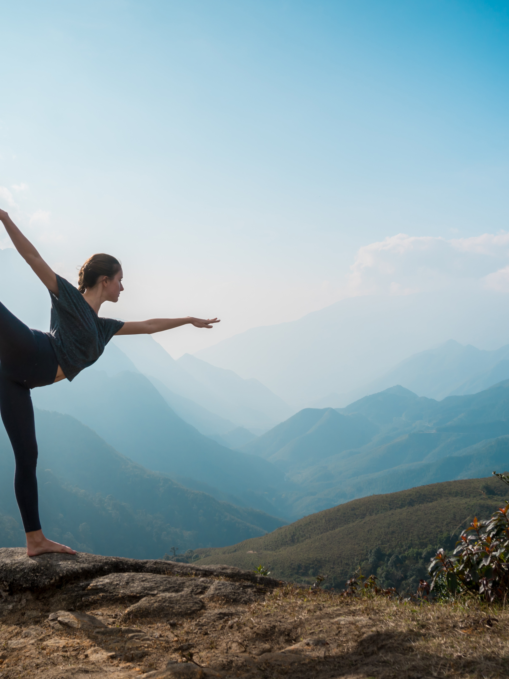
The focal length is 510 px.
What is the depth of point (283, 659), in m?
3.385
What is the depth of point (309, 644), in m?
3.588
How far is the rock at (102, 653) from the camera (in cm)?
362.3
